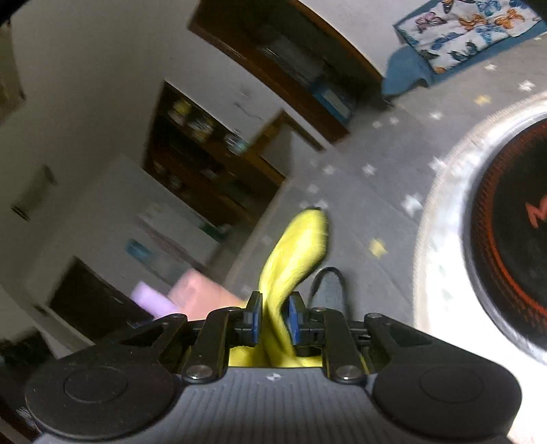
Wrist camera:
Prompt: How much extra depth does the surface at 127,178 have over the surface at 347,252, in m? Number only.
Response: 3.96

Prompt: Which is the closer of the two, the surface at 263,87 or the surface at 377,177?
Response: surface at 377,177

Prompt: Give me the depth of the surface at 65,274. I need it in m. Number only.
Response: 3.32

Prompt: The surface at 137,218 is how far from the camera, in m? Number only.
Response: 4.20

Prompt: Tell me how far it is between the surface at 377,177 and the surface at 347,252. I need it in m. Number only.
Response: 0.12

Prompt: Along the viewing direction, how far away is the surface at 217,102, in m? Number only.
Response: 2.61

